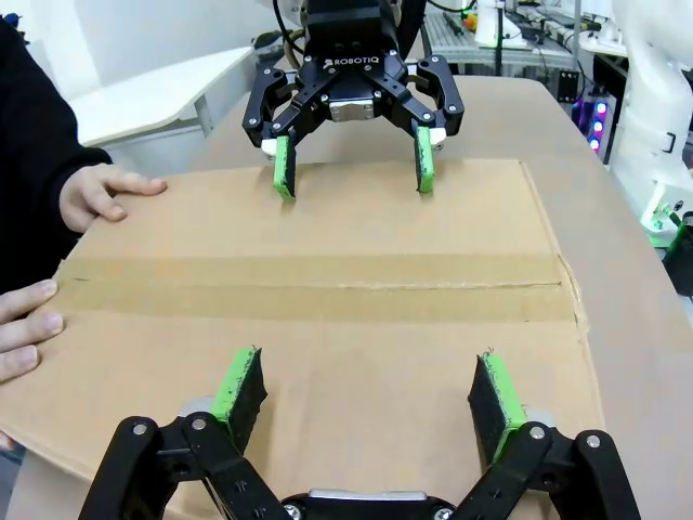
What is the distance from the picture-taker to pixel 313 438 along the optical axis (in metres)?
0.14

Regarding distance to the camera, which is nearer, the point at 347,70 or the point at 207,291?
the point at 207,291

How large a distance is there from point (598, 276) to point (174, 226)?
1.172 ft

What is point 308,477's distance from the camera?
5.07 inches

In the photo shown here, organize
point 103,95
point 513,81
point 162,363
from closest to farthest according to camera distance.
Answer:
point 162,363
point 513,81
point 103,95

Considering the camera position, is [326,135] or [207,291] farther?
[326,135]

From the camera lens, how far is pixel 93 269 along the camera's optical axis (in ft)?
0.80

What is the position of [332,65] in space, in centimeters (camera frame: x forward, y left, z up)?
(25.7, 1.0, 14.3)

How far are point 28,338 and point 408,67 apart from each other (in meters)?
0.32

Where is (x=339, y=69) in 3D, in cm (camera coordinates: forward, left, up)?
(25.6, 0.5, 13.9)

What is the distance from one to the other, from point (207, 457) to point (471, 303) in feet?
0.46

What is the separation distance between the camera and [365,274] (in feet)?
0.68

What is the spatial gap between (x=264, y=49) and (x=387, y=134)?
2322mm

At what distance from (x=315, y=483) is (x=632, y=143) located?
62.6 cm

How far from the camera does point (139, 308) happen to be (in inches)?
8.28

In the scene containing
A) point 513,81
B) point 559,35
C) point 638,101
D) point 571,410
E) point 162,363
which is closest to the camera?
point 571,410

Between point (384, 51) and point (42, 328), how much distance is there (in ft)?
0.98

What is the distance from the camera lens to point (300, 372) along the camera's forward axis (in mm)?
169

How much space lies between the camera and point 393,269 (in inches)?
8.09

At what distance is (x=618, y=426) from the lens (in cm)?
21.2

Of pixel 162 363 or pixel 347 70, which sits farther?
pixel 347 70

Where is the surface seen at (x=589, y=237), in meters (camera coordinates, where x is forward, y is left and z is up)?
(0.344, -0.245, 0.028)

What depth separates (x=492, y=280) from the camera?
0.627 feet
